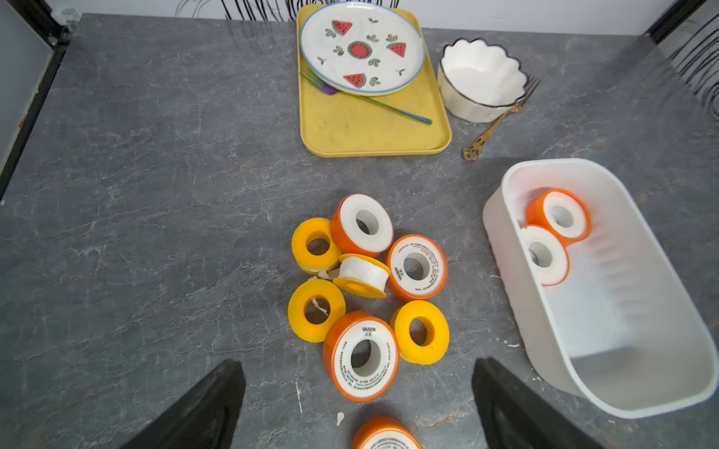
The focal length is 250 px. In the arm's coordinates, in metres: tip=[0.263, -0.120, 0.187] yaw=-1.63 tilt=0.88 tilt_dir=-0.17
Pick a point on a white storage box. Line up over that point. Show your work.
White storage box: at (615, 332)
Going straight down, the gripper lands at: (337, 352)
Error right in the image ≈ 0.334 m
Error up in the image ≈ 0.015 m
Image right, in the arm's axes = (cos(yaw), sin(yaw)) = (cos(-1.63), sin(-1.63)) = (-0.059, -0.998)
Image up, in the arm's axes = (-sin(yaw), cos(yaw)) = (0.998, -0.059)
Move = error right × image right + error up × image up = 0.334 × (-0.059, -0.998) + 0.015 × (0.998, -0.059) = (-0.005, -0.334) m
Target = tip + move = (0.263, -0.120) + (-0.005, -0.334) = (0.258, -0.454) m
Distance to move = √((-0.005)² + (-0.334)²) = 0.334 m
Already lined up (within 0.02 m)? 0.334 ≥ 0.02, so no
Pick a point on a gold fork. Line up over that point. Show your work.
Gold fork: at (470, 152)
Going straight down, the gripper lands at: (337, 352)
Error right in the image ≈ 0.196 m
Error up in the image ≈ 0.253 m
Image right, in the arm's axes = (cos(yaw), sin(yaw)) = (cos(-1.63), sin(-1.63)) = (-0.059, -0.998)
Image up, in the arm's axes = (-sin(yaw), cos(yaw)) = (0.998, -0.059)
Move = error right × image right + error up × image up = 0.196 × (-0.059, -0.998) + 0.253 × (0.998, -0.059) = (0.241, -0.211) m
Target = tip + move = (0.263, -0.120) + (0.241, -0.211) = (0.504, -0.331) m
Distance to move = √(0.241² + (-0.211)²) = 0.320 m
Already lined up (within 0.02 m)? 0.320 ≥ 0.02, so no
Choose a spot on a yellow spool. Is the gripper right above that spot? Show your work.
Yellow spool: at (315, 289)
Going straight down, the gripper lands at: (337, 352)
Error right in the image ≈ -0.023 m
Error up in the image ≈ 0.056 m
Image right, in the arm's axes = (cos(yaw), sin(yaw)) = (cos(-1.63), sin(-1.63)) = (-0.059, -0.998)
Image up, in the arm's axes = (-sin(yaw), cos(yaw)) = (0.998, -0.059)
Move = error right × image right + error up × image up = -0.023 × (-0.059, -0.998) + 0.056 × (0.998, -0.059) = (0.057, 0.020) m
Target = tip + move = (0.263, -0.120) + (0.057, 0.020) = (0.320, -0.100) m
Distance to move = √(0.057² + 0.020²) = 0.060 m
Lined up (within 0.02 m)? 0.060 ≥ 0.02, so no
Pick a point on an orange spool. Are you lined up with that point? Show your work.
Orange spool: at (363, 382)
Going straight down, the gripper lands at: (337, 352)
Error right in the image ≈ 0.025 m
Error up in the image ≈ -0.025 m
Image right, in the arm's axes = (cos(yaw), sin(yaw)) = (cos(-1.63), sin(-1.63)) = (-0.059, -0.998)
Image up, in the arm's axes = (-sin(yaw), cos(yaw)) = (0.998, -0.059)
Move = error right × image right + error up × image up = 0.025 × (-0.059, -0.998) + (-0.025) × (0.998, -0.059) = (-0.026, -0.023) m
Target = tip + move = (0.263, -0.120) + (-0.026, -0.023) = (0.237, -0.143) m
Distance to move = √((-0.026)² + (-0.023)²) = 0.035 m
Lined up (within 0.02 m)? 0.035 ≥ 0.02, so no
